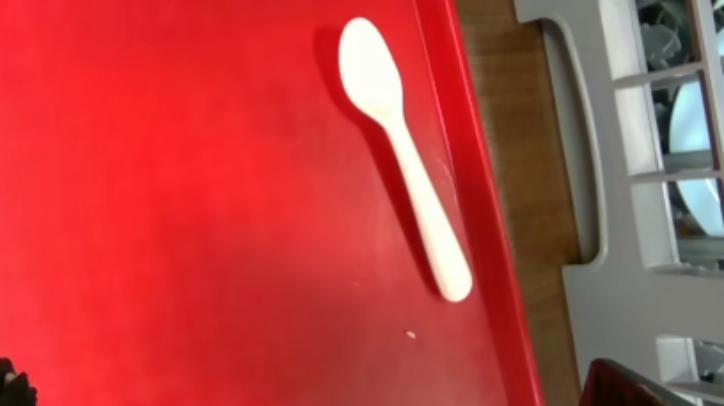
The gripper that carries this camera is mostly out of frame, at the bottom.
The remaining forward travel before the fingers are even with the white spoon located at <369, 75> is 21.9 cm.
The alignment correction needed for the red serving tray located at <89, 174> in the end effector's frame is 9.2 cm to the left and 3.2 cm down.
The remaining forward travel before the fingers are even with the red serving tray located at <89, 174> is 15.3 cm.
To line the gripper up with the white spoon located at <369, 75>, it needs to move 3.3 cm to the right.
